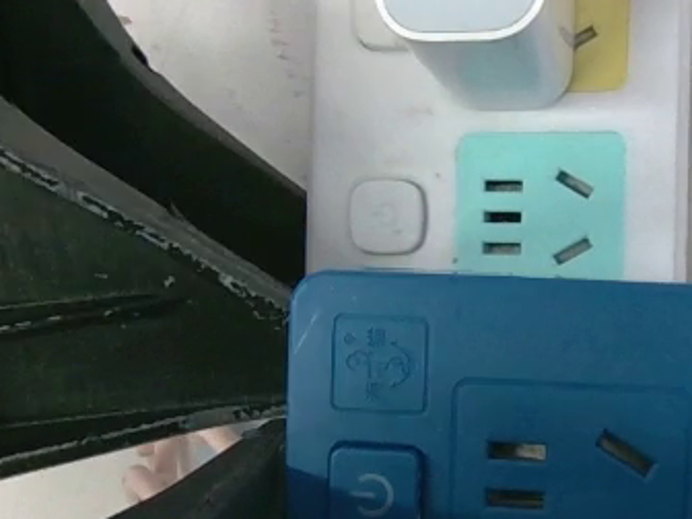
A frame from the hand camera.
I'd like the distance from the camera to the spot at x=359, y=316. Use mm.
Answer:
118
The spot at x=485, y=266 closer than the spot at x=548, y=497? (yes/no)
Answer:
no
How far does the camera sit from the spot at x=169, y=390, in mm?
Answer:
165
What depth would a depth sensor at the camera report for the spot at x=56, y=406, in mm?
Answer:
167
